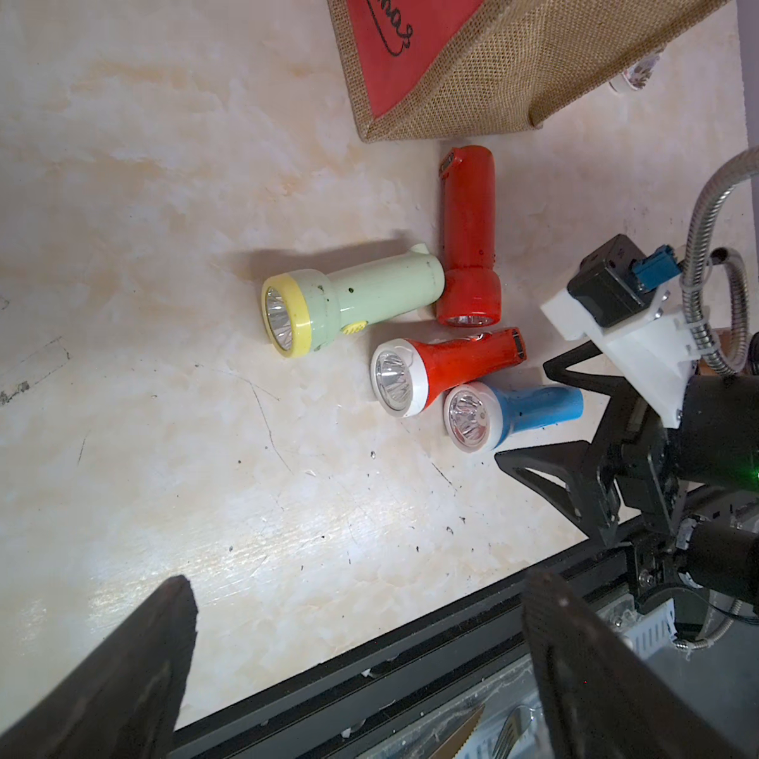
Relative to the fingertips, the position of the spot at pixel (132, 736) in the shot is lower.
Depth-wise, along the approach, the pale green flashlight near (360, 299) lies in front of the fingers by 17.7 cm.
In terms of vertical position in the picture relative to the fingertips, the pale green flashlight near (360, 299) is further up.
